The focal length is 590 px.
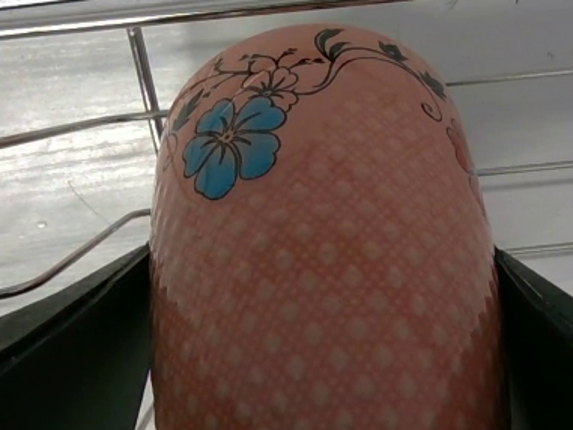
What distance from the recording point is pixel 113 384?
12.2 centimetres

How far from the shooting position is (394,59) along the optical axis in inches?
4.92

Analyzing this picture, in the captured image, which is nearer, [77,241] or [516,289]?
[516,289]

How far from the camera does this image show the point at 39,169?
0.689 feet

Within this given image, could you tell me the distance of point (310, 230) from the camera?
97 millimetres

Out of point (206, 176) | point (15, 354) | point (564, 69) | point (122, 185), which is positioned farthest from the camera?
point (122, 185)

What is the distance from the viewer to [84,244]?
0.736 ft

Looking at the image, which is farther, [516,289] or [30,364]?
[516,289]

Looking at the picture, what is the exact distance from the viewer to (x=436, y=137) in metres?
0.12

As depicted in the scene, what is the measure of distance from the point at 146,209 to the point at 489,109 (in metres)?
0.12

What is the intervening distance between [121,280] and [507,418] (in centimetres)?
7.9

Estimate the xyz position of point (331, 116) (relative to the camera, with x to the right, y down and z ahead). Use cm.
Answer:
(0.8, -1.8, 10.9)

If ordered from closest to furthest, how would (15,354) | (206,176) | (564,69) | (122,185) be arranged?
(15,354), (206,176), (564,69), (122,185)

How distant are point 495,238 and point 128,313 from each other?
14.3 centimetres

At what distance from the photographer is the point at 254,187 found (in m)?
0.10

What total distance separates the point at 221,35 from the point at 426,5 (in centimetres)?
6.4

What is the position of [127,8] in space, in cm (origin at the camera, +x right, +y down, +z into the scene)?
(-4.8, -6.3, 18.2)

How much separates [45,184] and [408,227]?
0.15 m

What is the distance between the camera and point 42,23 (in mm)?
185

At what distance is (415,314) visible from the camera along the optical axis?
0.09m

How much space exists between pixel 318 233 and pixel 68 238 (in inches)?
5.97

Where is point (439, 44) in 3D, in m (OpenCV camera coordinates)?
(0.049, -0.055, 0.183)

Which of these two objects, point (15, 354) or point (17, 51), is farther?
point (17, 51)
